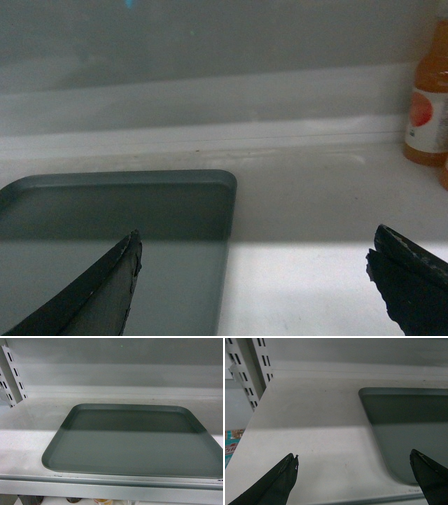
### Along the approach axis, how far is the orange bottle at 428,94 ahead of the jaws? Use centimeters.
Along the tool axis, the orange bottle at 428,94 sits beyond the tool tip by 26.1 cm.

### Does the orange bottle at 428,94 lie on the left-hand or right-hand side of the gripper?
To grasp the orange bottle at 428,94, the jaws have to slide right.

